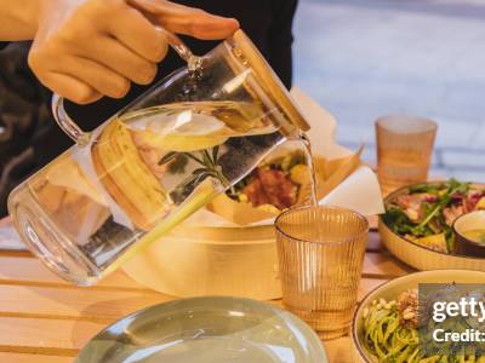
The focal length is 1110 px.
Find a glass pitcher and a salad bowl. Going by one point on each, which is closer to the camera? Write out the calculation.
Glass pitcher: pixel (154, 161), depth ~ 87.7 cm
Salad bowl: pixel (441, 241), depth ~ 111.7 cm
Compare the depths: 87.7 < 111.7
Closer: glass pitcher
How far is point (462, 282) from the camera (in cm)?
97.3
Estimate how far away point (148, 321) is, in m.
0.95
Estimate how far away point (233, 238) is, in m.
0.99
